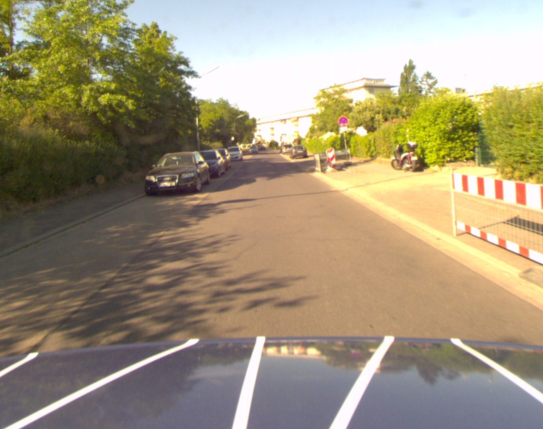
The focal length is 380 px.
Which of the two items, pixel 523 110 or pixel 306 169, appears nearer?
pixel 523 110

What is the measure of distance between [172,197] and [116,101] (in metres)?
4.61

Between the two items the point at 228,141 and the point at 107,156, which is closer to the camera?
the point at 107,156

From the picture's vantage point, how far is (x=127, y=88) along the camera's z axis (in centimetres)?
1625

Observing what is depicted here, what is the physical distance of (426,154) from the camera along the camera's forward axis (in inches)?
616

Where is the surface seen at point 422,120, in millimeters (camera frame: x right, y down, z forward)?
(6183, -3877, 15331)

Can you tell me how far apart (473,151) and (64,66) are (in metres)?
16.7

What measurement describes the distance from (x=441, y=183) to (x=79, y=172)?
11667mm

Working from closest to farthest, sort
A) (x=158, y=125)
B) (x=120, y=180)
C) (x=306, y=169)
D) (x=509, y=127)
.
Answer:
(x=509, y=127)
(x=120, y=180)
(x=158, y=125)
(x=306, y=169)

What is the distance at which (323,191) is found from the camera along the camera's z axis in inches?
493

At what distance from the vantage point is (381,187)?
1222cm

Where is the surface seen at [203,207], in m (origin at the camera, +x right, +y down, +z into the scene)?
(-1.94, -0.22, 10.70)

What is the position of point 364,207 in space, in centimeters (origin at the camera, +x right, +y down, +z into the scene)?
(222, -20, 935)

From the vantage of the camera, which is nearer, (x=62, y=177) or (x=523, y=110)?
(x=523, y=110)

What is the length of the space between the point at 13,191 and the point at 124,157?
7529 mm

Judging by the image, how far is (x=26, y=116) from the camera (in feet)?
41.5

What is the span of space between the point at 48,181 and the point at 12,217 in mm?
1680

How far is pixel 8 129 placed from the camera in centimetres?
1044

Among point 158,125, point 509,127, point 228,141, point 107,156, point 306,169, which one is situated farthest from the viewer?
point 228,141

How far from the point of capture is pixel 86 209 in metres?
11.0

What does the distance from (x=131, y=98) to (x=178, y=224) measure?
33.7 feet

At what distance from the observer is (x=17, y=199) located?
9892mm

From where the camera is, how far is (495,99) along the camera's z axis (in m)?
10.5
